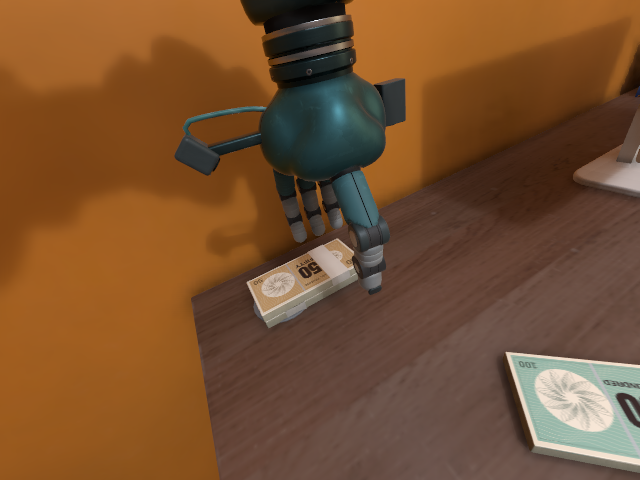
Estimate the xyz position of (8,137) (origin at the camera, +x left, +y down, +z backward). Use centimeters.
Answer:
(27.4, -9.0, -23.8)

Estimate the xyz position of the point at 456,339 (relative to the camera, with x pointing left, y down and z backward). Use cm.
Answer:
(-13.0, 9.5, -25.8)

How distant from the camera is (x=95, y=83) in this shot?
24.9cm

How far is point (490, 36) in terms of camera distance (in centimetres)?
43.5

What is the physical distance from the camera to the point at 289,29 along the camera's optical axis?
153 mm

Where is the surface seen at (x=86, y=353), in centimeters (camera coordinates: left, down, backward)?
(30.5, 14.8, -35.3)

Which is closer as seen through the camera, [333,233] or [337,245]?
[337,245]

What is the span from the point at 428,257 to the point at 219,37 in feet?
1.13

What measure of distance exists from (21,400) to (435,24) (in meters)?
0.74

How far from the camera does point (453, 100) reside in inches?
18.00

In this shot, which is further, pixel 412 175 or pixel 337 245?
pixel 412 175

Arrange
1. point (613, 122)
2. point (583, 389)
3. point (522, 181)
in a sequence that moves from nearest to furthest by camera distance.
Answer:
point (583, 389) < point (522, 181) < point (613, 122)

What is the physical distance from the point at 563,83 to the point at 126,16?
2.574 ft

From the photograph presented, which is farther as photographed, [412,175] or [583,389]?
[412,175]

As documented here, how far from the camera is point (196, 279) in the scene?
1.246 feet

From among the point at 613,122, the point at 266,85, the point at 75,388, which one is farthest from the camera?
the point at 613,122

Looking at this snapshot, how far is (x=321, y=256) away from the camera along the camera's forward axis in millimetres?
361

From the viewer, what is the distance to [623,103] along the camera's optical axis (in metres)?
0.66

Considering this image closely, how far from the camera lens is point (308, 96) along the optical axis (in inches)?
6.70

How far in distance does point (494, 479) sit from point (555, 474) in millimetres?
37

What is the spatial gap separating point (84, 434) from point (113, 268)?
0.946ft

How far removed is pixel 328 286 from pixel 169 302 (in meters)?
0.23

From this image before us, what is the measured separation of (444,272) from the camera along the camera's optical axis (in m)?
0.33
